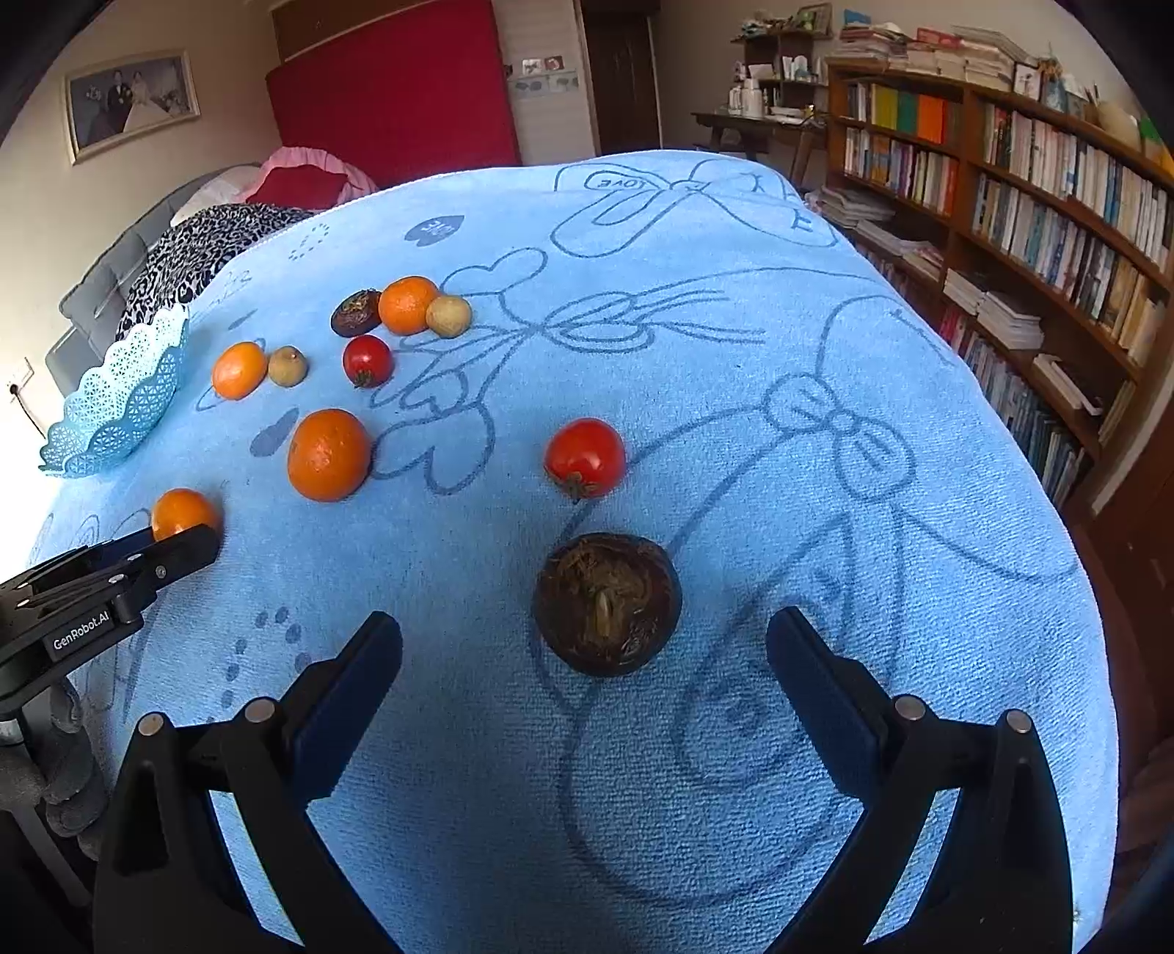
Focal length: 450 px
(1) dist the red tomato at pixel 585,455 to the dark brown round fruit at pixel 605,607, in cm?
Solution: 5.5 cm
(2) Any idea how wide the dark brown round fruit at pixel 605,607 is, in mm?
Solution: 40 mm
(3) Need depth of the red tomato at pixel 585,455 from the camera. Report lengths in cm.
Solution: 14.6 cm
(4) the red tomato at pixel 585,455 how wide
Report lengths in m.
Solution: 0.026 m
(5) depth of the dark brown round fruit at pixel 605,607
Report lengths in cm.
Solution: 10.8 cm
